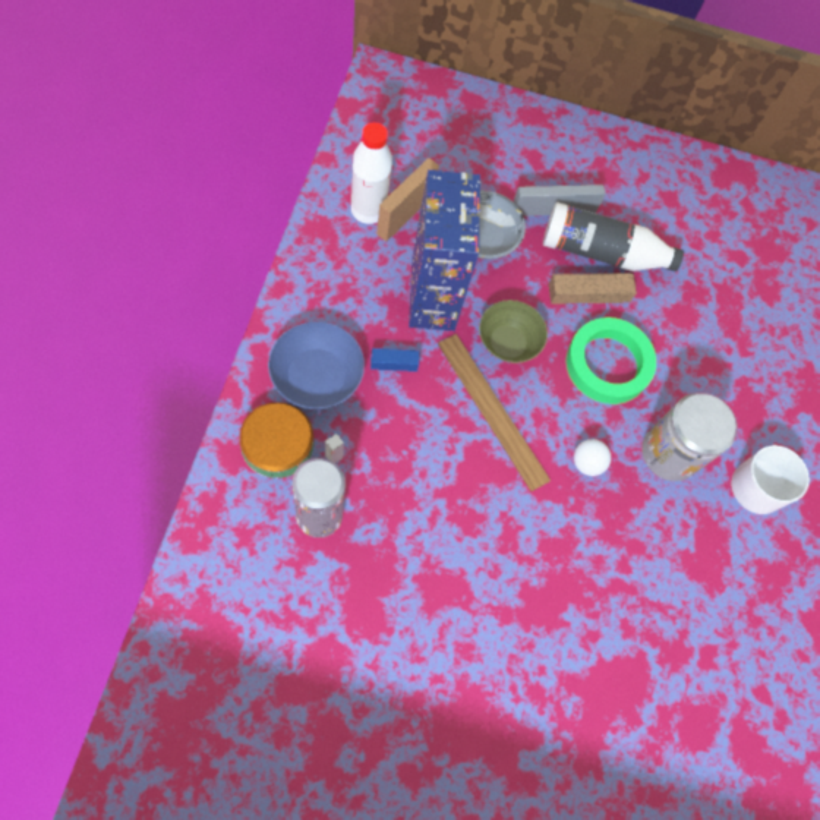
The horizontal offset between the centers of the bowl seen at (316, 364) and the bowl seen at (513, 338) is 24.6cm.
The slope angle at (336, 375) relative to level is 1°.
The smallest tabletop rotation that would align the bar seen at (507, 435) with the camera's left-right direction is 60°.
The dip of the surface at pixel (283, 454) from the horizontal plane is 0°.
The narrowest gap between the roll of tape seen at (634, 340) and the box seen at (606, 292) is 3.4cm.
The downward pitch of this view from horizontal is 68°.
